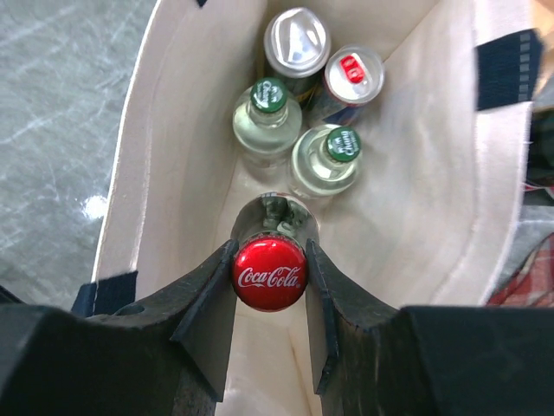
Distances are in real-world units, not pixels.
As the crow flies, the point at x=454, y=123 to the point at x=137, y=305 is 210 mm.
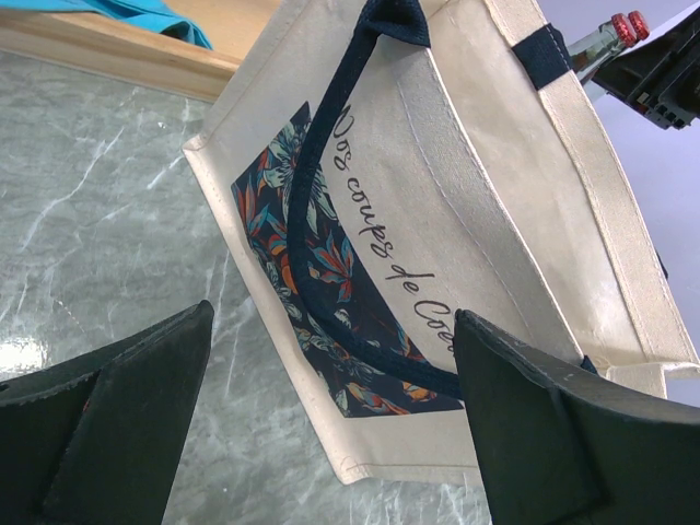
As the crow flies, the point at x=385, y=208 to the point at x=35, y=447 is 187 mm.
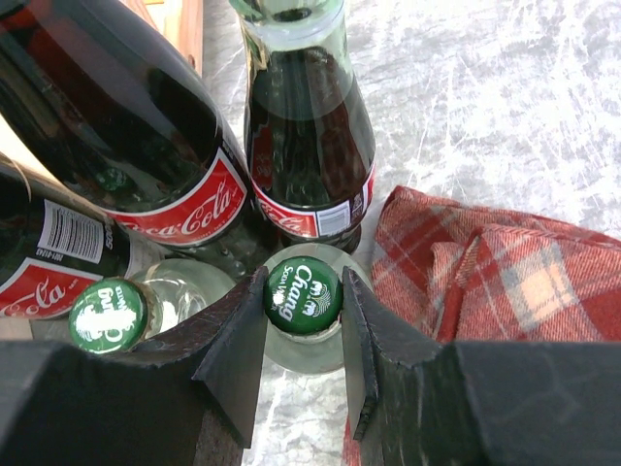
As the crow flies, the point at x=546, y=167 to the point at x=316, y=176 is 260 mm.
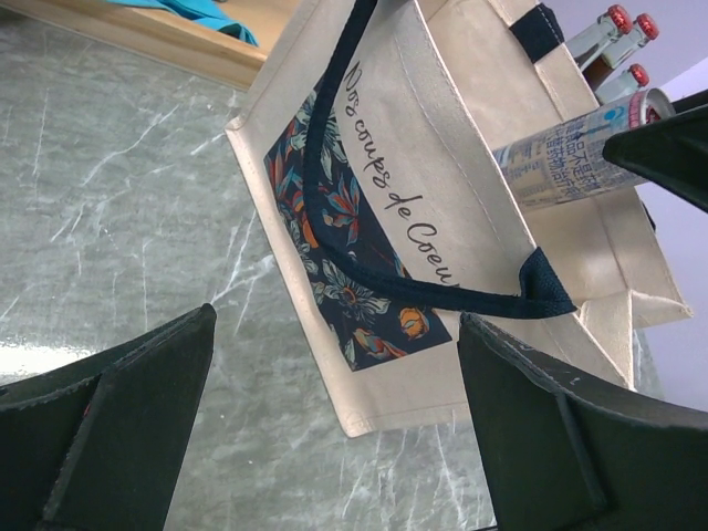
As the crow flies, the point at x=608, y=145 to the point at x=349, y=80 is 162 mm.
